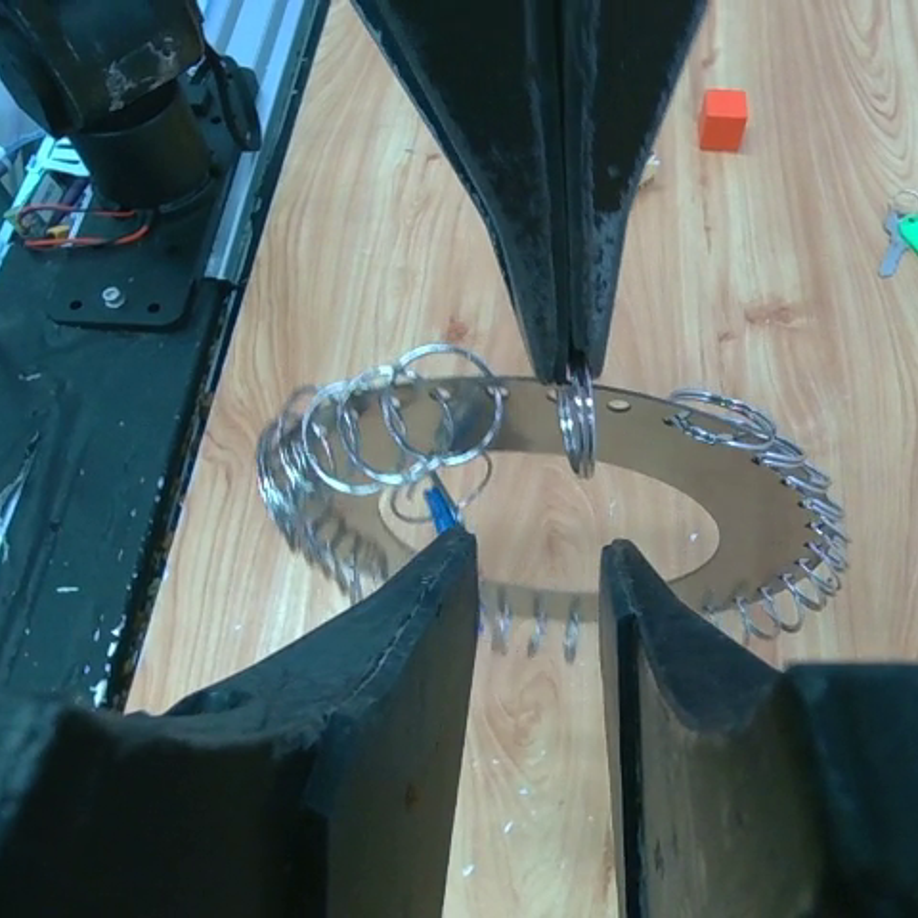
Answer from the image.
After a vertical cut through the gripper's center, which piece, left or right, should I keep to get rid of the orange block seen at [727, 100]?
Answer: left
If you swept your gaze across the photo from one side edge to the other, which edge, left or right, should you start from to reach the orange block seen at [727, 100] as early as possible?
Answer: right
